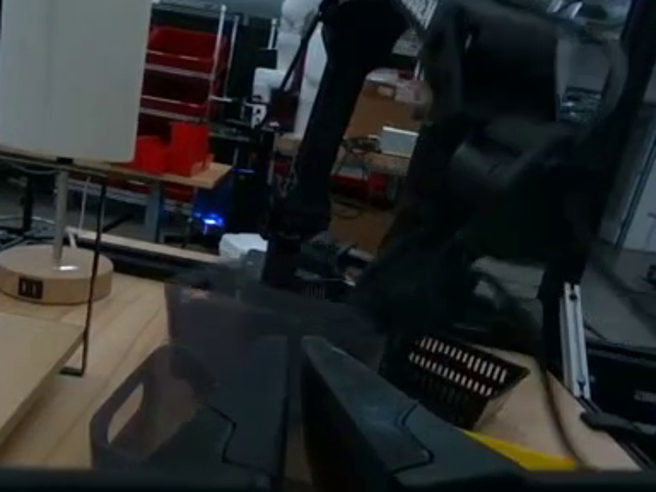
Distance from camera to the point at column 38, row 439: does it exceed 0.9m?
No
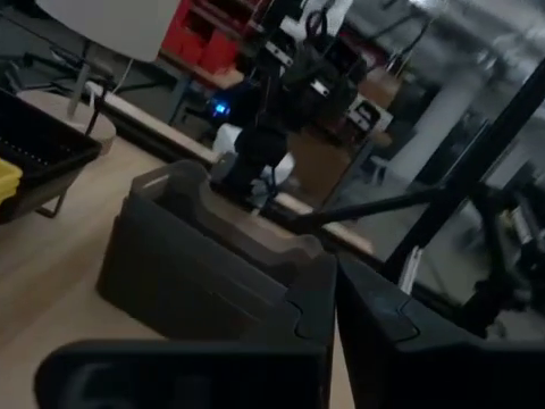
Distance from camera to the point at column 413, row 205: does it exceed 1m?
No
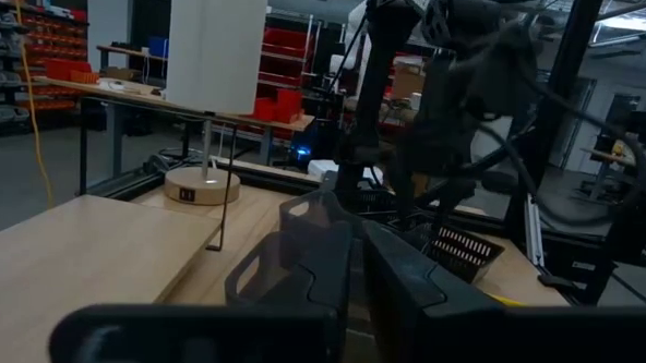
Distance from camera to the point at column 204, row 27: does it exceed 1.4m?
No
